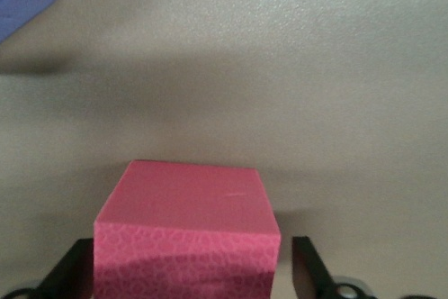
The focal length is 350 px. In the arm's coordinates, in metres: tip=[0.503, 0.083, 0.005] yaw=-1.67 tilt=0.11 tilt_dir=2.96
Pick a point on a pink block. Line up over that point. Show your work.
Pink block: at (186, 234)
Where the gripper would land: (195, 243)
Offset right in the image ≈ 0.001 m
Offset up in the image ≈ 0.032 m
Image right, in the arm's axes = (cos(yaw), sin(yaw)) = (cos(-1.67), sin(-1.67)) = (-0.099, -0.995)
Image up, in the arm's axes = (-sin(yaw), cos(yaw)) = (0.995, -0.099)
Move = offset right × image right + offset up × image up = 0.001 × (-0.099, -0.995) + 0.032 × (0.995, -0.099) = (0.032, -0.004) m
Target = tip + move = (0.503, 0.083) + (0.032, -0.004) = (0.535, 0.079) m
Length of the move = √(0.032² + (-0.004)²) = 0.032 m
Lined up before the move (within 0.02 m)? 0.032 ≥ 0.02, so no
